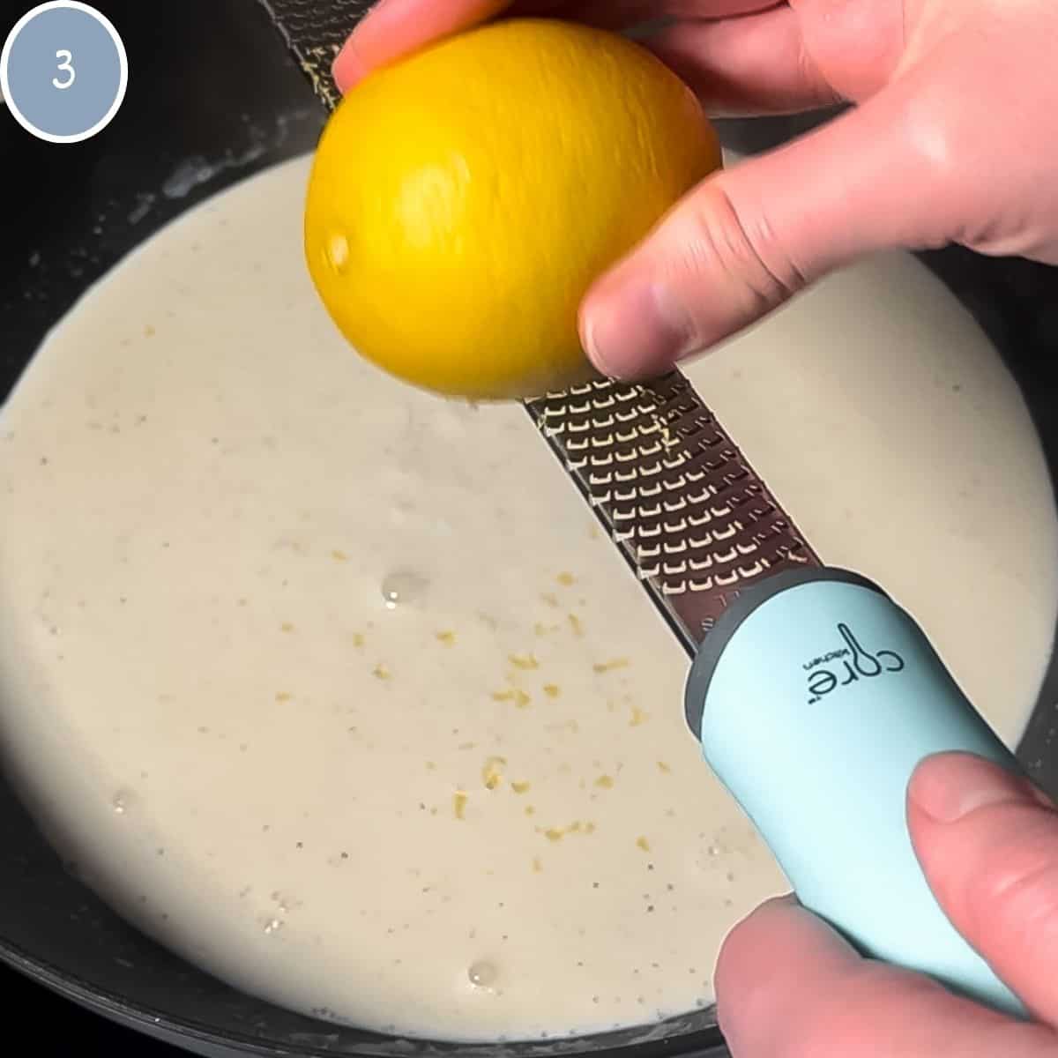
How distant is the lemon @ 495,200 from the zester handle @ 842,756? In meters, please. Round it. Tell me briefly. Going straight from the zester handle @ 842,756 to the lemon @ 495,200 covers 0.11 meters.
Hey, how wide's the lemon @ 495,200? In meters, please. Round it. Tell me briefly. The estimated width of the lemon @ 495,200 is 0.06 meters.
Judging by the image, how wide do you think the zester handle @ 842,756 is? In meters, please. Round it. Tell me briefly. The real width of the zester handle @ 842,756 is roughly 0.04 meters.
